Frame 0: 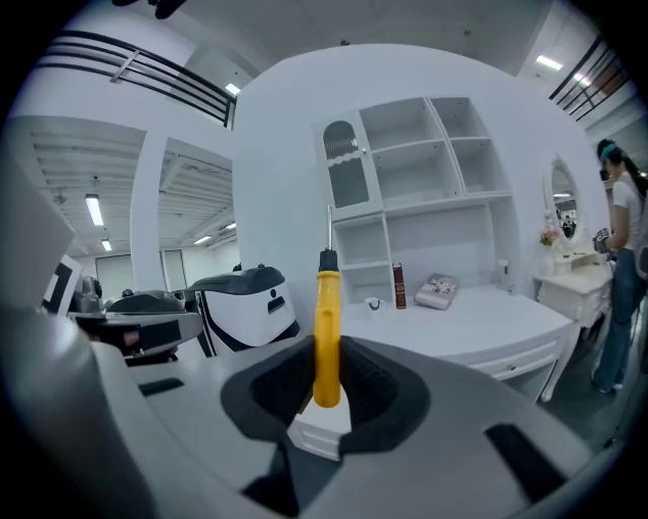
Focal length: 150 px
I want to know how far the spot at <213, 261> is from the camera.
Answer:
I'd say 582.4 cm.
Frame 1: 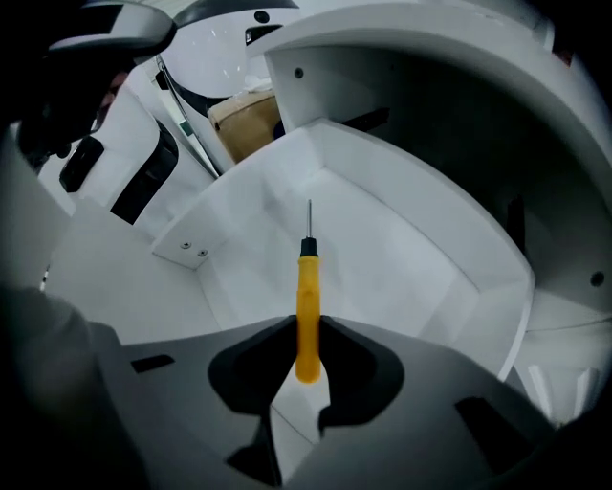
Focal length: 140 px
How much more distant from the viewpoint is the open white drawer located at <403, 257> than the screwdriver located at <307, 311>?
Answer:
Something like 5.7 cm.
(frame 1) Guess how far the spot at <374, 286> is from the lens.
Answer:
It's 15.5 cm away.
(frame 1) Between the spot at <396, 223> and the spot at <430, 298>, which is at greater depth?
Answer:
The spot at <396, 223> is further.
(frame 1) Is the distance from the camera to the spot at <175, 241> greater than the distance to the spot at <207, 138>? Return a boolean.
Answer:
false
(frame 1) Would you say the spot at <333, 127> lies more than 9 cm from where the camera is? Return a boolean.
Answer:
true
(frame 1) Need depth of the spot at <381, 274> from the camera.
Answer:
I'd say 15.9 cm.
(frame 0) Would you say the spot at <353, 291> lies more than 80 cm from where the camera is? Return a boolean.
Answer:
true
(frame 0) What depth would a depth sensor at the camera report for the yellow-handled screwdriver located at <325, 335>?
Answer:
Looks like 10.3 cm.
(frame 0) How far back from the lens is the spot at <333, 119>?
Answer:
Approximately 74.0 cm.
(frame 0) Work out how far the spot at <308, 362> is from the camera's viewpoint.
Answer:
Depth: 9.5 cm.
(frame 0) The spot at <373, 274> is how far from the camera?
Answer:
I'd say 99.9 cm.
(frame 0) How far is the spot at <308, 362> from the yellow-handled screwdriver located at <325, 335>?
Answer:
Somewhere around 2.2 cm.
